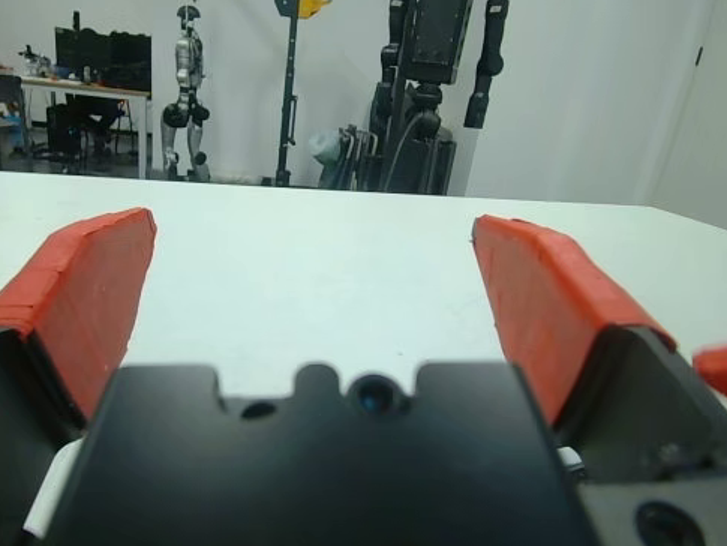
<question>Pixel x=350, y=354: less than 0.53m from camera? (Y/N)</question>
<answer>Y.</answer>
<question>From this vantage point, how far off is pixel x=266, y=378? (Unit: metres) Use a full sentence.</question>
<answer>The distance between the lens and pixel x=266, y=378 is 0.23m.</answer>
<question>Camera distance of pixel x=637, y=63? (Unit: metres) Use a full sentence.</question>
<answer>The depth of pixel x=637, y=63 is 2.34m.</answer>
